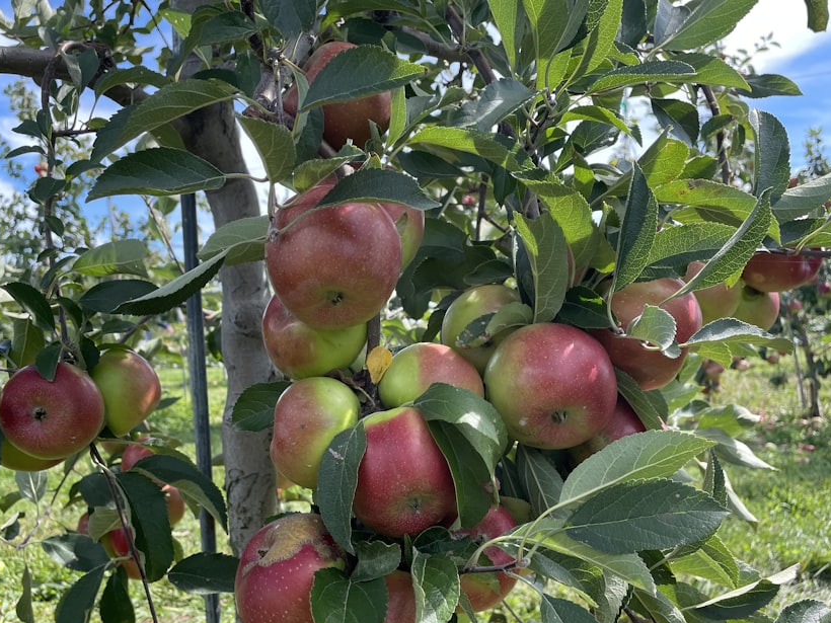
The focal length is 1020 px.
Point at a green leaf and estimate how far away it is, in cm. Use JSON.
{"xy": [632, 462], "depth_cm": 52.1}
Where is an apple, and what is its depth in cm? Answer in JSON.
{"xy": [332, 259], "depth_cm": 57.4}
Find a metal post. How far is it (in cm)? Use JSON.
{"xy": [200, 434], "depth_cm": 96.5}
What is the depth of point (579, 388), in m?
0.594
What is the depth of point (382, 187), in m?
0.536
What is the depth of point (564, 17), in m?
0.621
